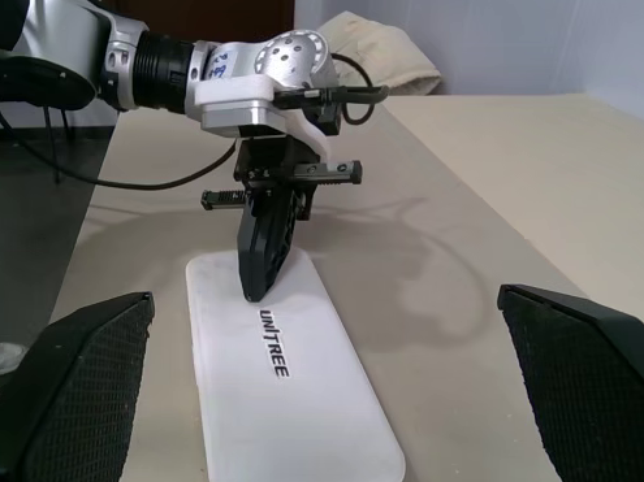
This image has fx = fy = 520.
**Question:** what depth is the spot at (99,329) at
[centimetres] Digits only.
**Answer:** 7.3

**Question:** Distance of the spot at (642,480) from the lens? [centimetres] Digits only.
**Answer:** 6.4

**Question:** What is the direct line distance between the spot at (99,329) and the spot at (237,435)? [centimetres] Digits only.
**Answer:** 20.1

